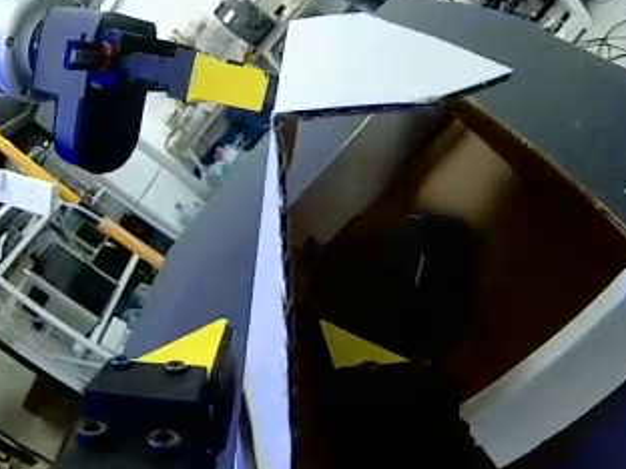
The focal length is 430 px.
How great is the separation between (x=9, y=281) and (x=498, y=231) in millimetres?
3394

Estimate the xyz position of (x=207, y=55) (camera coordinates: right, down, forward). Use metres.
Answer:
(-0.052, -0.089, 0.194)

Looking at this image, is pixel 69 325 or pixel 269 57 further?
pixel 269 57

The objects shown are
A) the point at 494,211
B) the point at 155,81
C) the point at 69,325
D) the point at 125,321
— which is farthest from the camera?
the point at 125,321

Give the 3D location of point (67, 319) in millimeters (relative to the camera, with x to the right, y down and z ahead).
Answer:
(-1816, 708, 2774)

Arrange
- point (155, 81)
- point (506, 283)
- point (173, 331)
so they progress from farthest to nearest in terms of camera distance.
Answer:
point (173, 331) → point (155, 81) → point (506, 283)

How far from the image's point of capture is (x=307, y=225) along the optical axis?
0.921 ft

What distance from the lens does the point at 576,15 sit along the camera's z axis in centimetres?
119.1

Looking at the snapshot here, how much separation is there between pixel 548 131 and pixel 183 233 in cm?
75.5

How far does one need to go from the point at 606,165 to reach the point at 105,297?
11.322 feet

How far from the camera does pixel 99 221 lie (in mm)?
1033

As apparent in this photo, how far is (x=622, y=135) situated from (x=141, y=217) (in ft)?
14.006

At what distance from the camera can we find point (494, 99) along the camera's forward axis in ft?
0.693

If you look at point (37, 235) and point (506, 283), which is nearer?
point (506, 283)

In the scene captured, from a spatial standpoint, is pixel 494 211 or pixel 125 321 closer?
pixel 494 211

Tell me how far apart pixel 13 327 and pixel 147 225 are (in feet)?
5.716

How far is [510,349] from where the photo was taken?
0.132 meters

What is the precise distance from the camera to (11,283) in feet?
8.442

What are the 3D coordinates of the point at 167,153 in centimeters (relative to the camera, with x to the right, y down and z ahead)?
(-169.8, -92.9, 468.3)

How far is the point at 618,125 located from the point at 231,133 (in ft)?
15.488

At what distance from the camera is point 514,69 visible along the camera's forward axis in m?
0.209

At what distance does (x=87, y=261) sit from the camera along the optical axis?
10.208ft

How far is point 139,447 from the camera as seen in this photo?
0.068 meters
